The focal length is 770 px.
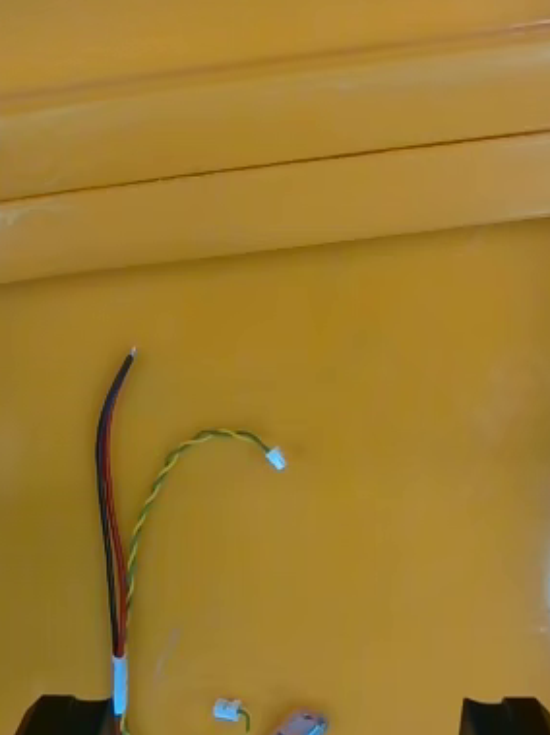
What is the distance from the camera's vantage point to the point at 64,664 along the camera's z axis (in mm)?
255

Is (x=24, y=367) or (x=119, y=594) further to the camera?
(x=119, y=594)

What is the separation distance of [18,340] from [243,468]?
2.93 inches

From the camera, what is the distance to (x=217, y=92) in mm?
133

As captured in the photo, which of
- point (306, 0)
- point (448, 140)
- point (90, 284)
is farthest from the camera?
point (90, 284)

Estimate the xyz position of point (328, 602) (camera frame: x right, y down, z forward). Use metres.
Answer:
(0.017, 0.075, 0.245)

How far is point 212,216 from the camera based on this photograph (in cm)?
14.0

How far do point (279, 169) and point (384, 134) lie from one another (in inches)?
0.77

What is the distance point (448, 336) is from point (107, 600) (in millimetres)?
135

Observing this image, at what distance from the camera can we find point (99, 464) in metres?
0.229

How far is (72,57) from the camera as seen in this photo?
0.190 meters

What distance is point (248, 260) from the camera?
8.19 inches

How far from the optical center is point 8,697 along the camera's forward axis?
10.23 inches

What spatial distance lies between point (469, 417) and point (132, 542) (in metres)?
0.109

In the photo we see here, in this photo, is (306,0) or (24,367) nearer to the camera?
(306,0)

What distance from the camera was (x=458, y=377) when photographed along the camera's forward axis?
0.219 metres

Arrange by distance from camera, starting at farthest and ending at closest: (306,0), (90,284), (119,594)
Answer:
(119,594), (90,284), (306,0)

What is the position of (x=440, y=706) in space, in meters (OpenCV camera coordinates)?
(0.056, 0.115, 0.259)

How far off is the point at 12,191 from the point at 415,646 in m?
0.191

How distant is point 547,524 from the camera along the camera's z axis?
23.5cm

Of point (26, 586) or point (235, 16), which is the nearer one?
point (235, 16)

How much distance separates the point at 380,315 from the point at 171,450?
73 millimetres

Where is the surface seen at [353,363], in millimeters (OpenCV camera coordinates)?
(22, -1, 218)
